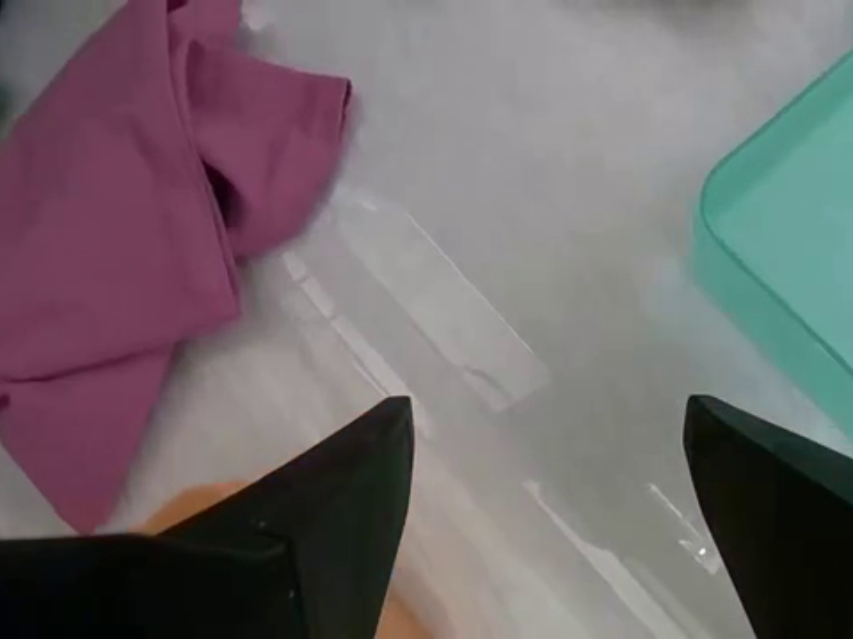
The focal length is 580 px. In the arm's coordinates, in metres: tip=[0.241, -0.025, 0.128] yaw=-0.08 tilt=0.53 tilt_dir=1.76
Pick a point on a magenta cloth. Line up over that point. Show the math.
Magenta cloth: at (82, 267)
Where the gripper would land: (574, 415)
Offset right in the image: about -0.206 m
Offset up in the image: about 0.062 m
Image right, in the arm's axes = (cos(yaw), sin(yaw)) = (cos(-0.08), sin(-0.08)) = (0.997, -0.080)
Image up, in the arm's axes = (-sin(yaw), cos(yaw)) = (0.080, 0.997)
Move = offset right * image right + offset up * image up = -0.206 * (0.997, -0.080) + 0.062 * (0.080, 0.997) = (-0.200, 0.078) m
Target = tip + move = (0.241, -0.025) + (-0.200, 0.078) = (0.041, 0.053) m
Length of the move = sqrt((-0.200)^2 + 0.078^2) = 0.215 m
Already lined up (within 0.02 m)? 0.215 >= 0.02, so no
